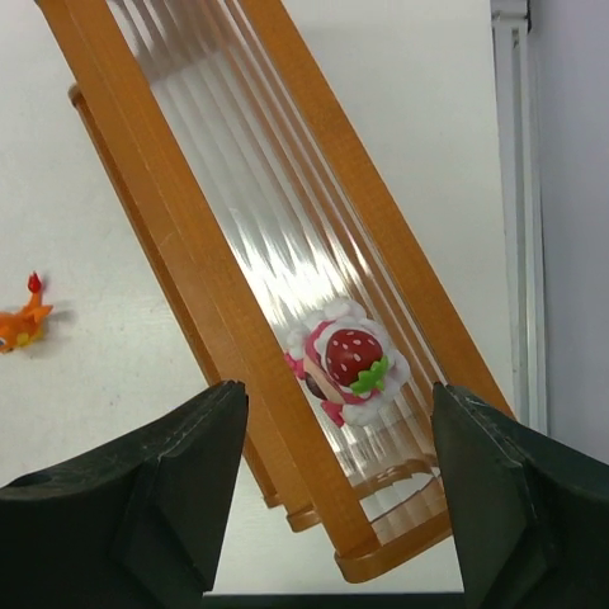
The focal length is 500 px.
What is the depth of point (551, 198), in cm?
58.3
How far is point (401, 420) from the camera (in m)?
0.26
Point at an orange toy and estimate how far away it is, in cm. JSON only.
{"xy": [3, 333], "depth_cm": 47.7}
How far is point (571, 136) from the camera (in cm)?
53.8
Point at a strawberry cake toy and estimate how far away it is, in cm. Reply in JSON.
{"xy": [347, 360], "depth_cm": 18.3}
